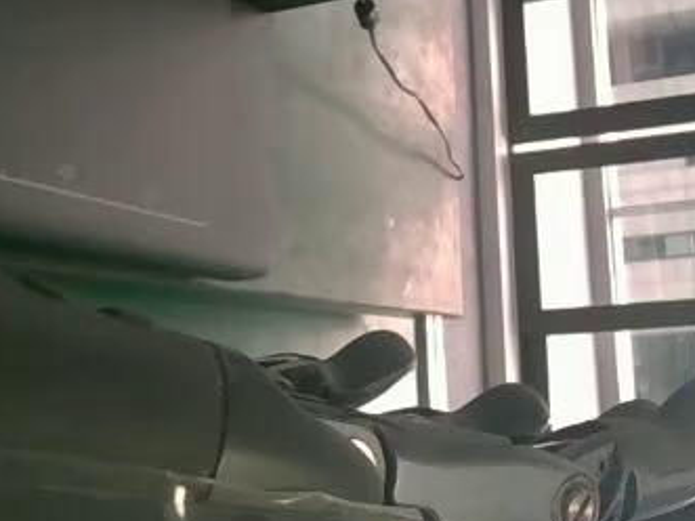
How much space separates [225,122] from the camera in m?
0.478

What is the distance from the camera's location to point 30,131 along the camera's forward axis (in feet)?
1.197

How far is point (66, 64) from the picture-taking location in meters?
0.383

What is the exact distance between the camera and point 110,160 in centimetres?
40.3

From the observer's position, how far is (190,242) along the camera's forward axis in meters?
0.448

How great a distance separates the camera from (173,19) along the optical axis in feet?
1.451

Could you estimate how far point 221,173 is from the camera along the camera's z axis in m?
0.470

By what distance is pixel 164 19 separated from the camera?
43.8 centimetres
